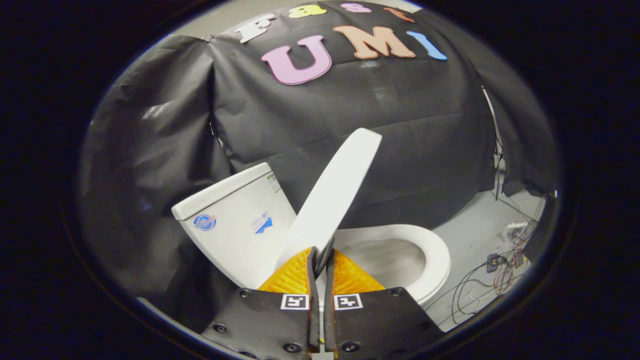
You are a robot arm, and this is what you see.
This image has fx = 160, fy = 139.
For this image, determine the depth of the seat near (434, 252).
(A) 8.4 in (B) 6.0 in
(A)
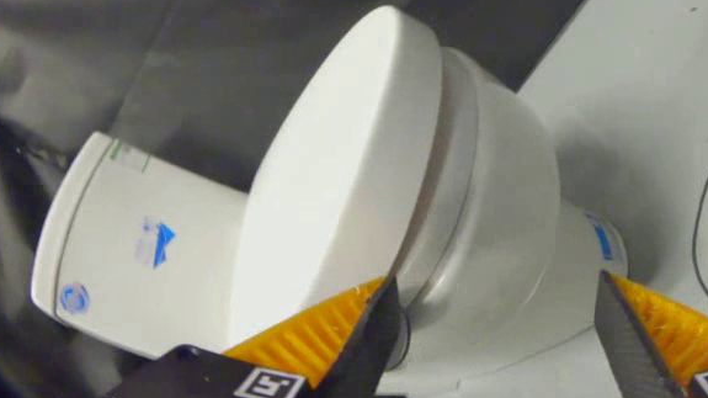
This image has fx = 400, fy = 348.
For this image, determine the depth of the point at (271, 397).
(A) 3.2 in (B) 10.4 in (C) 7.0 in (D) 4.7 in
(A)
